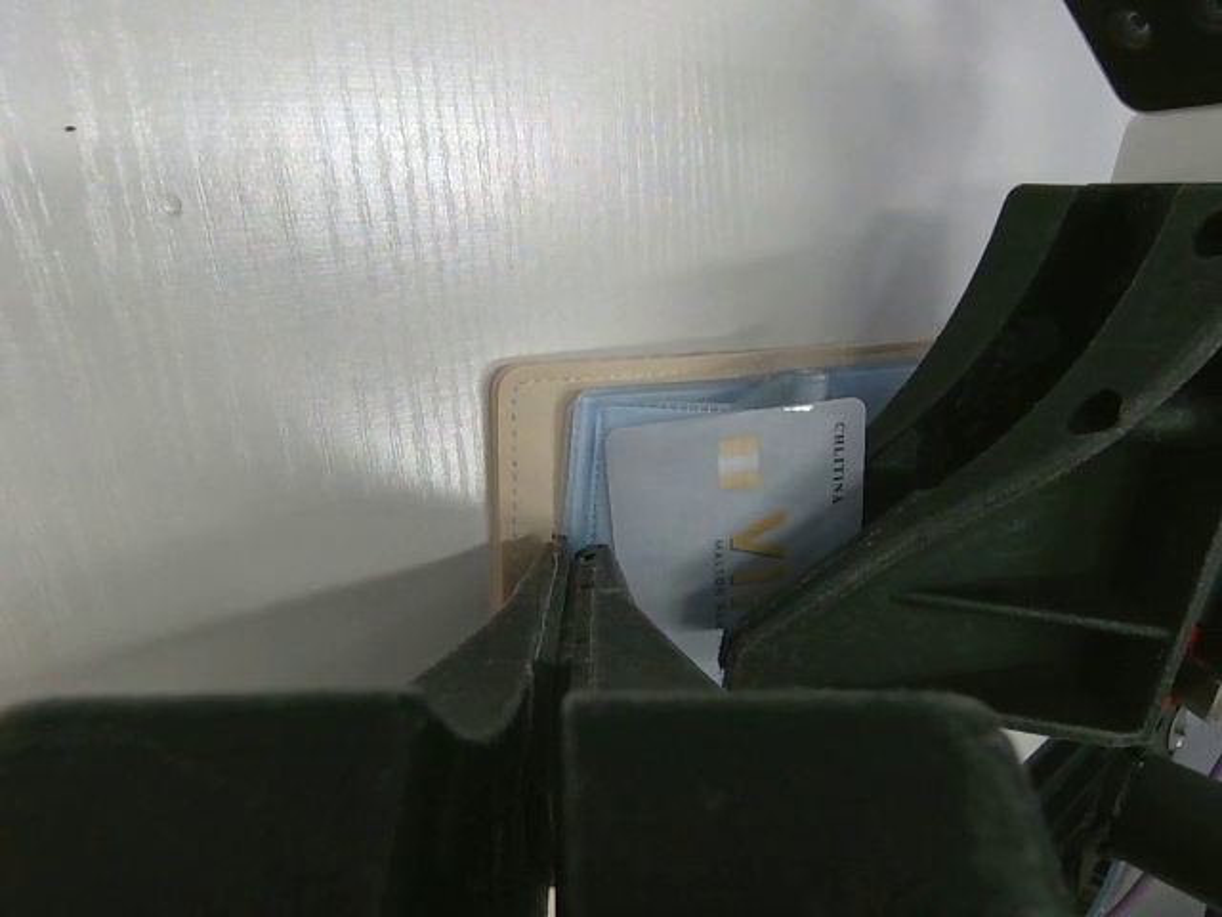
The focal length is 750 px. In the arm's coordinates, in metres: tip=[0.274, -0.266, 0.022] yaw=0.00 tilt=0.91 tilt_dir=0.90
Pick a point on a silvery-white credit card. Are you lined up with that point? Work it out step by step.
Silvery-white credit card: at (728, 501)
Where the gripper would land if it went straight down: (564, 553)
Gap right in the picture ~ 0.024 m
Gap up in the picture ~ 0.011 m
Picture right, in the arm's axes = (cos(yaw), sin(yaw)) = (cos(0.00), sin(0.00)) = (1.000, 0.000)
Picture up, in the arm's axes = (-sin(yaw), cos(yaw)) = (0.000, 1.000)
Move = gap right * picture right + gap up * picture up = 0.024 * (1.000, 0.000) + 0.011 * (0.000, 1.000) = (0.024, 0.011) m
Target = tip + move = (0.274, -0.266) + (0.024, 0.011) = (0.298, -0.255) m
Length of the move = sqrt(0.024**2 + 0.011**2) = 0.026 m
Lined up (within 0.02 m)? 0.026 >= 0.02, so no
